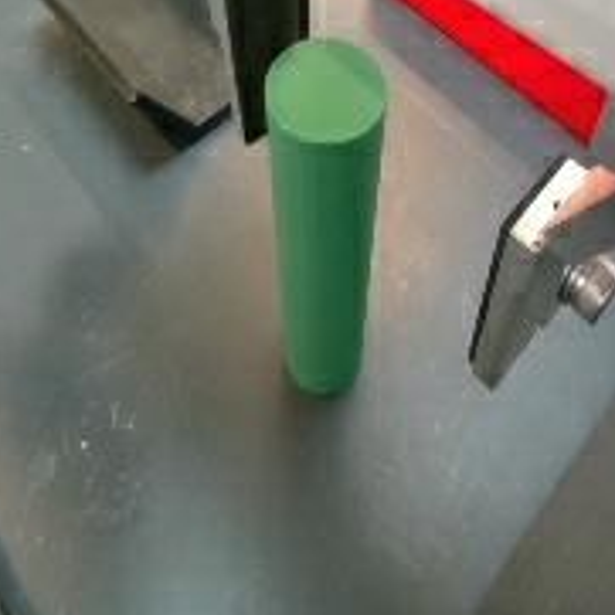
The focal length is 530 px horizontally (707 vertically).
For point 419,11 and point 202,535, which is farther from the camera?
point 419,11

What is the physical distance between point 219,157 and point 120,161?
0.160ft

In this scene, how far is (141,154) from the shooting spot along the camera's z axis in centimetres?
27.3

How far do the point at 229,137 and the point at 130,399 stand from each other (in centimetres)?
11.6

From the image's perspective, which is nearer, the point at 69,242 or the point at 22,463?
the point at 22,463

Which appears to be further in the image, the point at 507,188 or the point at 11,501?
the point at 507,188

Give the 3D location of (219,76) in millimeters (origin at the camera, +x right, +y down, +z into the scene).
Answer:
(-47, -93, 288)

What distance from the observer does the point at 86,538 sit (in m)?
0.192

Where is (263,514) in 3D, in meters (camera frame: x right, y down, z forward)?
(-0.016, 0.057, 0.193)

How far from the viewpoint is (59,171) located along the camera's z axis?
269 mm

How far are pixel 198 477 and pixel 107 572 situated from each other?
0.038 meters

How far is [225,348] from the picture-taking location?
22.4cm

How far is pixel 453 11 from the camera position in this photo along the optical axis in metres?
0.302

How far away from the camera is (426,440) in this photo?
0.667 feet

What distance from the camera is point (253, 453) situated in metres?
0.203

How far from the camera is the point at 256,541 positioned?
189 millimetres

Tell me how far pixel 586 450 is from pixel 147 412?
0.550 ft

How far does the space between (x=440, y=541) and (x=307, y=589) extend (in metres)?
0.049

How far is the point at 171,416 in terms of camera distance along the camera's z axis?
0.211 metres

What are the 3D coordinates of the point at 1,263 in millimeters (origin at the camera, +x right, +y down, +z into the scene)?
(-136, -15, 246)

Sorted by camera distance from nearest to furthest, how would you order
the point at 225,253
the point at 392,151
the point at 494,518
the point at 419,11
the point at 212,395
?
the point at 494,518
the point at 212,395
the point at 225,253
the point at 392,151
the point at 419,11

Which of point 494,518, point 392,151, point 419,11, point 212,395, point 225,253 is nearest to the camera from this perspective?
point 494,518

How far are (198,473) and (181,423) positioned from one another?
1.8cm
